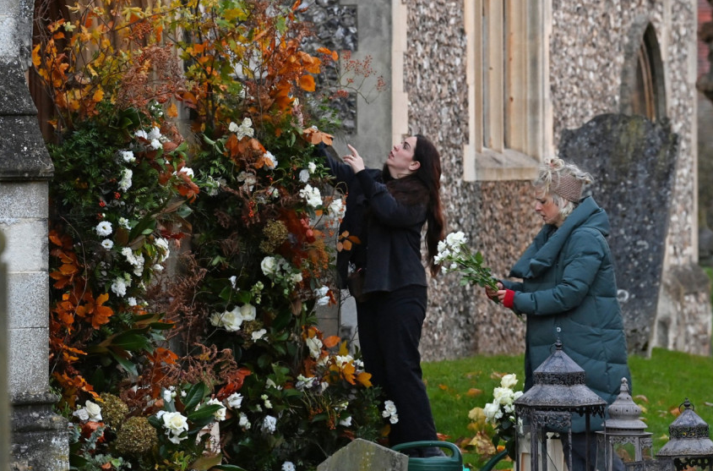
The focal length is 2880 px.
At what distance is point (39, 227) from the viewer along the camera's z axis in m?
13.0

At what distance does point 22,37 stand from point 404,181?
2.71m

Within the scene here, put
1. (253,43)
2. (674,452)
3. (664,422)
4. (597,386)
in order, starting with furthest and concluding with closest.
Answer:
1. (664,422)
2. (253,43)
3. (597,386)
4. (674,452)

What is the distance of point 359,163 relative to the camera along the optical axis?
49.8 ft

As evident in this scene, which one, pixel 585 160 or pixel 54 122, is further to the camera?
pixel 585 160

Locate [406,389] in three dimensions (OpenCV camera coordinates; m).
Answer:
(0.27, 0.82, 15.45)

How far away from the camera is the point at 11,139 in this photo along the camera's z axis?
12.9 metres

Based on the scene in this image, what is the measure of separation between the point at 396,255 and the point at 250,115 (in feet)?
4.01

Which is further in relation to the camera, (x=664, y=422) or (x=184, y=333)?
(x=664, y=422)

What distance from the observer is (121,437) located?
13710 mm

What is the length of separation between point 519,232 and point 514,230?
26cm

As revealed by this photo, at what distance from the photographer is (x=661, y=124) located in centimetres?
2788

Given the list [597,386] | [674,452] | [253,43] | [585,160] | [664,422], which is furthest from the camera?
[585,160]

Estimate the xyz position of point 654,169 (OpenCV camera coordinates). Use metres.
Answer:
(2.86, -0.63, 27.69)

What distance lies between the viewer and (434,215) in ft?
50.8

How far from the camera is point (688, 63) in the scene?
139 ft

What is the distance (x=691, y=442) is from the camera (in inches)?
424

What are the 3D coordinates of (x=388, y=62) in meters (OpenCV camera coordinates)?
(0.24, -1.33, 22.22)

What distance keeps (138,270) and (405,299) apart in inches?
64.2

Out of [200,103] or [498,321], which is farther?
[498,321]

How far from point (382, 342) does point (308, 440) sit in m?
0.90

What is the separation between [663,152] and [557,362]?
16.4 meters

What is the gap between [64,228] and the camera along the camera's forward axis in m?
14.1
